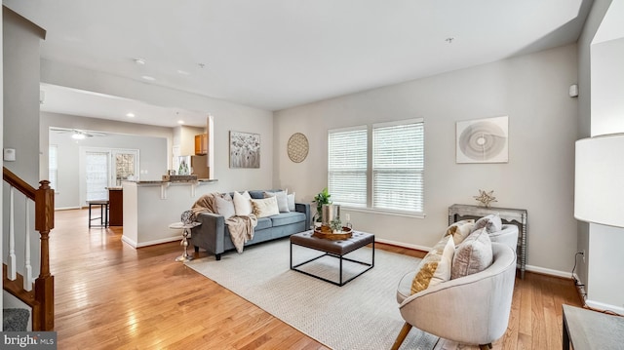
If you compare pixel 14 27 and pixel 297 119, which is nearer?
pixel 14 27

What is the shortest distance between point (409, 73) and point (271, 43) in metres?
2.08

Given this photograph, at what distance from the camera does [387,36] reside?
2.91 metres

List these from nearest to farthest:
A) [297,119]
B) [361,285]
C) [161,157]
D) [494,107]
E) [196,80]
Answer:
[361,285] → [494,107] → [196,80] → [297,119] → [161,157]

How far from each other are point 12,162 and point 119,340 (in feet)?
6.75

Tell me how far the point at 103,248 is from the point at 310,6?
4.64 metres

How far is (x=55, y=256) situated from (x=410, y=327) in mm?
4748

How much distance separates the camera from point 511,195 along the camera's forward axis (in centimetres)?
350

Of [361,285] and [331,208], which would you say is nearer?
[361,285]

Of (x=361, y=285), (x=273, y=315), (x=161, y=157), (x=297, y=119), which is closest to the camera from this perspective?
(x=273, y=315)

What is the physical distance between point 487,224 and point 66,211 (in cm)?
1038

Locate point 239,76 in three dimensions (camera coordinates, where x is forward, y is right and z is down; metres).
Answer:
(4.11, -1.07, -1.46)

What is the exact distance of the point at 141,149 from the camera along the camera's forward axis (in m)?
9.27

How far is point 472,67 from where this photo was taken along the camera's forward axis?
3.73 meters

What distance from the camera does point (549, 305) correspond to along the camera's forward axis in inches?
100

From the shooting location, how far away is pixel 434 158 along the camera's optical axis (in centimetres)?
412

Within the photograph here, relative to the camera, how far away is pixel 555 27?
2744 mm

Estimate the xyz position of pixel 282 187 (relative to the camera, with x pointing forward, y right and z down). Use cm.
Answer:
(630, -67, 29)

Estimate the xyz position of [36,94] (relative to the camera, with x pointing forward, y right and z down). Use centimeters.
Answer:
(279, -277, -81)

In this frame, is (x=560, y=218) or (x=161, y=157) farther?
(x=161, y=157)

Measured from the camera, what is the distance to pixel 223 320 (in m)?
2.33

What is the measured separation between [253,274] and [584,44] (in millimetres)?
4181

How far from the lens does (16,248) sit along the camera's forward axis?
8.71ft
